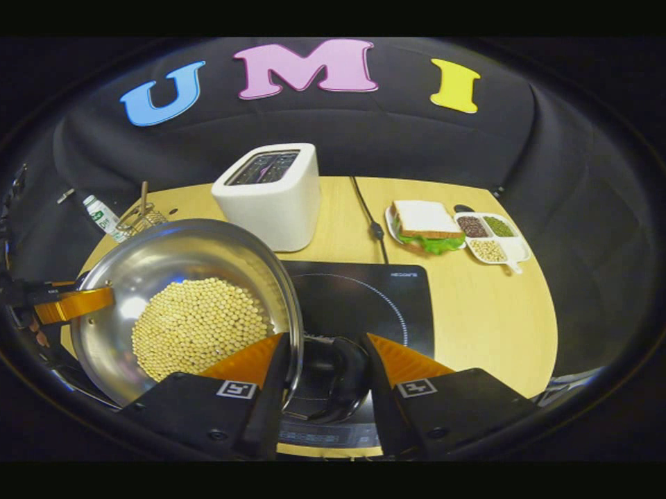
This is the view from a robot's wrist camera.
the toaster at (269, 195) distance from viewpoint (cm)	22
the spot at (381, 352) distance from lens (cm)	11
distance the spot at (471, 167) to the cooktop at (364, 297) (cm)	69
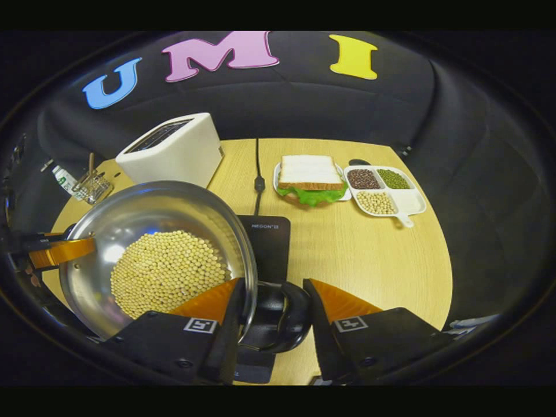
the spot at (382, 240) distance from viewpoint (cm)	23
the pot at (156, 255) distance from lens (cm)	17
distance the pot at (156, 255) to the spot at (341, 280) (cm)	24
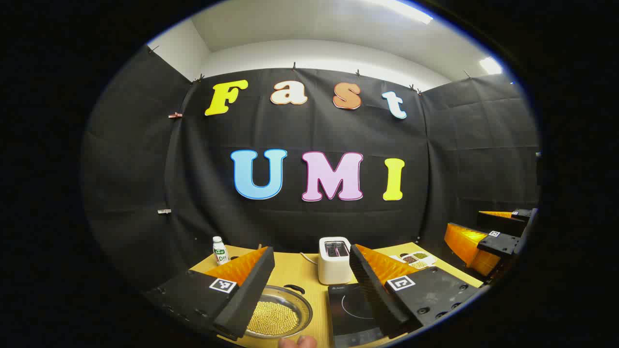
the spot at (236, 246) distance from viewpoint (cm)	79
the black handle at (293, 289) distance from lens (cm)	41
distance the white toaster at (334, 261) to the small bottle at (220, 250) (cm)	45
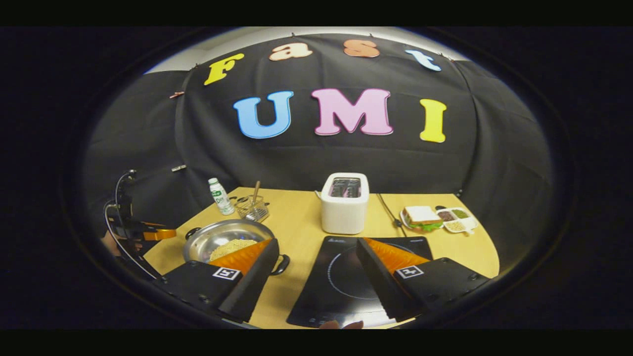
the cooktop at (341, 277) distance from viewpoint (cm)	24
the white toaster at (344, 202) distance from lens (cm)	34
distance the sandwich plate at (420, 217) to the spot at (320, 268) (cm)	32
